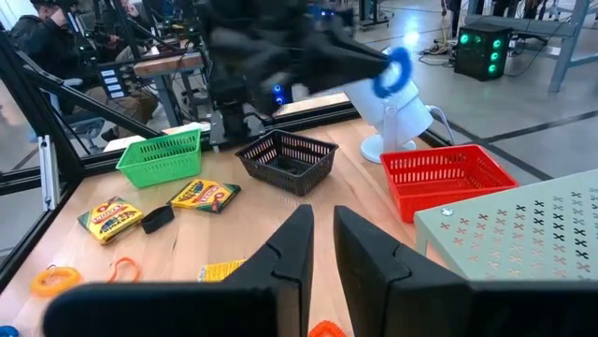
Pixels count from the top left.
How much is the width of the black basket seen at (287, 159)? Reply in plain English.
About 16.7 cm.
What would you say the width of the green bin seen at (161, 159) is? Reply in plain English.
14.9 cm or so.
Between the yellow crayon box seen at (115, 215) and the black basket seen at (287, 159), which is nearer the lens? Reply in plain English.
It looks like the yellow crayon box is nearer.
